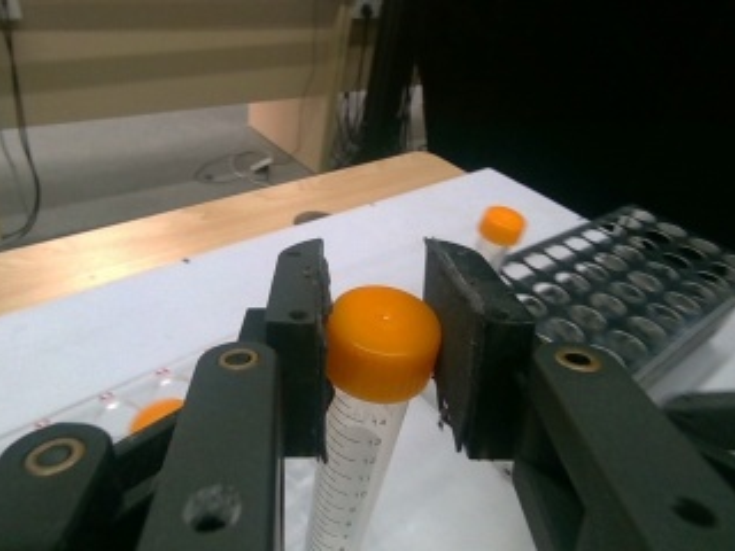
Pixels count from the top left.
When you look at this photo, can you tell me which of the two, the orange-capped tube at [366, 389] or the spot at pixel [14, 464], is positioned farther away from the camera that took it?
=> orange-capped tube at [366, 389]
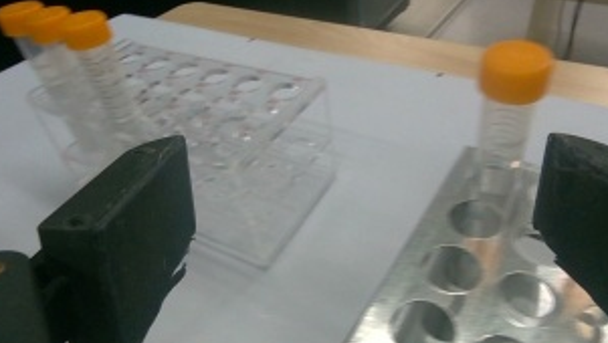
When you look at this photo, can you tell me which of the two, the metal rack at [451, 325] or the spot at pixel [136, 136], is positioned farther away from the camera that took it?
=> spot at pixel [136, 136]
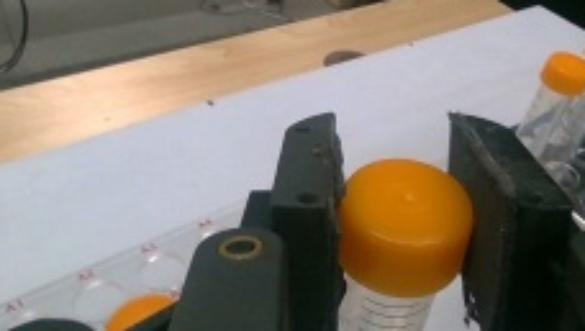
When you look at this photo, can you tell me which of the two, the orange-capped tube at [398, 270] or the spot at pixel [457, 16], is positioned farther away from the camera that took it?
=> spot at pixel [457, 16]
